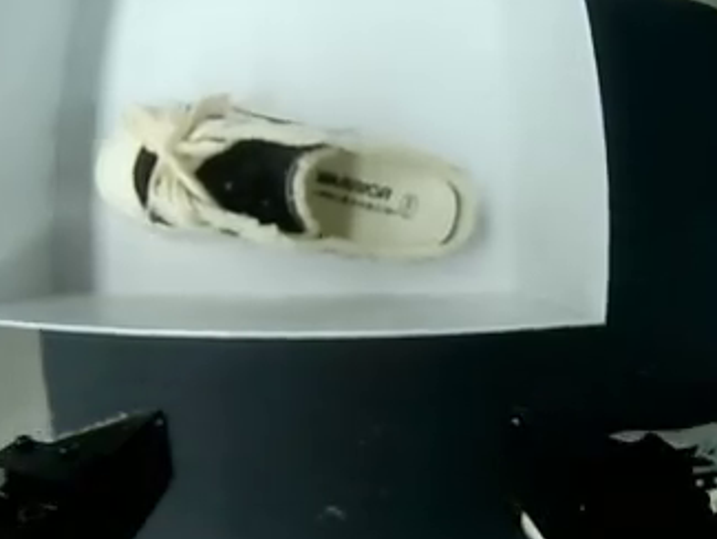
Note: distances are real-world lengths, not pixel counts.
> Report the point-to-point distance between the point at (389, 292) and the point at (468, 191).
9.2 cm
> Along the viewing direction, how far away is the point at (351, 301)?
29.9 cm
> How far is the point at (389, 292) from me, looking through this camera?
33.6 cm
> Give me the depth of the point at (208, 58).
32.2 cm
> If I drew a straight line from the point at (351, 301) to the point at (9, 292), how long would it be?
25.1 cm
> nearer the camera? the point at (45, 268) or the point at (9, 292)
The point at (9, 292)
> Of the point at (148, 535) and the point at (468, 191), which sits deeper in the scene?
The point at (148, 535)
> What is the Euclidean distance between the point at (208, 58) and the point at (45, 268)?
21.4 cm
